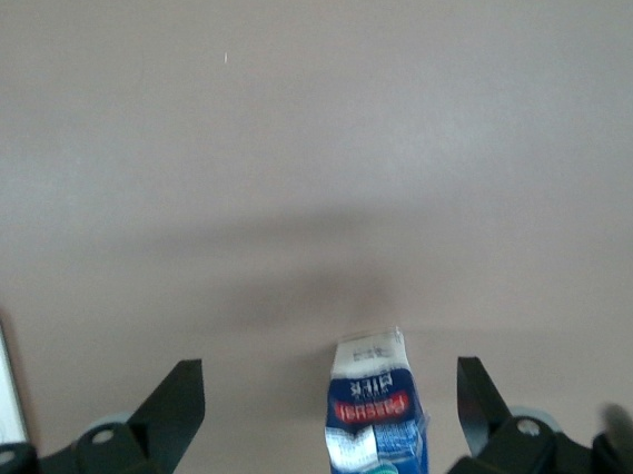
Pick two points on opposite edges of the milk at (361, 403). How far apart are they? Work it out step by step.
True size ≈ 7.1 cm
Opposite edges: (327, 405), (418, 401)
Size in the image = √((418 - 327)² + (405 - 401)²) = 91 px
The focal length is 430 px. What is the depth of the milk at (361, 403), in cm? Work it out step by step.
Distance = focal length · true size / size in the image = 430 · 7.1 / 91 = 33.5 cm
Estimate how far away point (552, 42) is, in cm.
45.0
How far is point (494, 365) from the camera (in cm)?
48.0
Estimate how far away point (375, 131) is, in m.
0.47
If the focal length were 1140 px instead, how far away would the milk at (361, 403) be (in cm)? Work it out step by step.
Distance = focal length · true size / size in the image = 1140 · 7.1 / 91 = 88.9 cm
